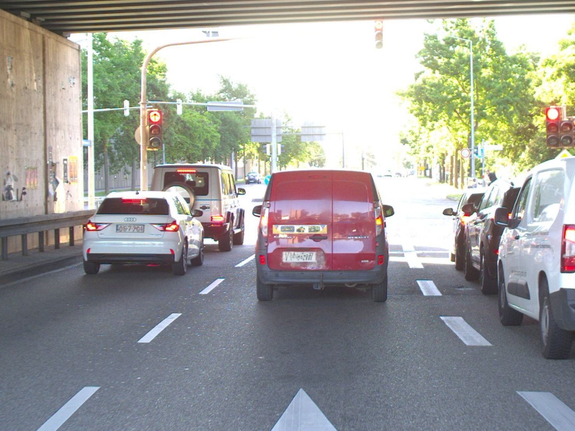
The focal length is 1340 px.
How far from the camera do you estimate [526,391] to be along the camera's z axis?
10.4m

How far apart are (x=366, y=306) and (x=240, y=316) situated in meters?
2.23

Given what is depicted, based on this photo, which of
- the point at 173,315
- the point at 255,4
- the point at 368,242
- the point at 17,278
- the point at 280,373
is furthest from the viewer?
the point at 255,4

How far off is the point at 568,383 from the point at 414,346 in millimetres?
2595

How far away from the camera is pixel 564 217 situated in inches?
471

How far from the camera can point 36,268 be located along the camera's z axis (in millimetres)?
22119

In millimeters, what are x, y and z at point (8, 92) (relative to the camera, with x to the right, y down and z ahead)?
(-5279, -2315, 25324)

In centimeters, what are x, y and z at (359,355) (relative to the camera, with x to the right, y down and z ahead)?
(67, 129, 1247)

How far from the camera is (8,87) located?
2532 centimetres

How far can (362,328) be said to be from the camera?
14903 mm

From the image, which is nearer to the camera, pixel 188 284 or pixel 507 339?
pixel 507 339

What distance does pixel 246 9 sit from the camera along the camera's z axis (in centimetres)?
2852

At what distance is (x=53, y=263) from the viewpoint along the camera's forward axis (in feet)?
76.9

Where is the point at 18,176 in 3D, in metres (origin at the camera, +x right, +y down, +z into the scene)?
(-5.21, -0.75, 25.87)

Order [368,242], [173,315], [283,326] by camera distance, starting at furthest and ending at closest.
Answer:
[368,242] > [173,315] > [283,326]

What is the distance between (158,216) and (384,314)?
21.9ft

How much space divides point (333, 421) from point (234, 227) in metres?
20.5

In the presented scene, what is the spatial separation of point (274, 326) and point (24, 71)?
1311 centimetres

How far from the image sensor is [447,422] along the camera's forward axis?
8.93 metres

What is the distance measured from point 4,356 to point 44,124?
16370 mm

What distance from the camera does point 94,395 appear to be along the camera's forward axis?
9864mm

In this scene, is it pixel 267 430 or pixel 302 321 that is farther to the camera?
pixel 302 321
